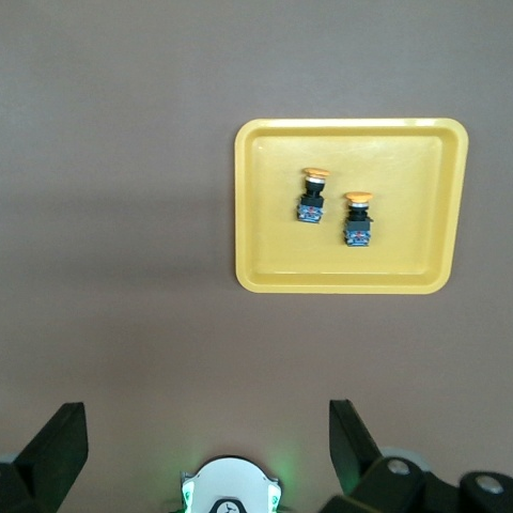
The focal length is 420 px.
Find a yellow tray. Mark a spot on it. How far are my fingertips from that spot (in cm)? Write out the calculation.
Where the fingertips would meet: at (208, 408), depth ≈ 16.4 cm
Yellow tray: at (407, 160), depth ≈ 62.3 cm
Ahead = object depth − fingertip depth = 62.3 − 16.4 = 45.9 cm
Right of the fingertips ≈ 27.1 cm
Down from the fingertips ≈ -20.7 cm
Distance = √(ahead² + right² + down²) = √(45.9² + 27.1² + (-20.7)²) = 57.2 cm
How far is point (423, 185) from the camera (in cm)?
63.2
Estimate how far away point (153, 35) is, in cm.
59.1
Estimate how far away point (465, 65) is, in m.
0.582
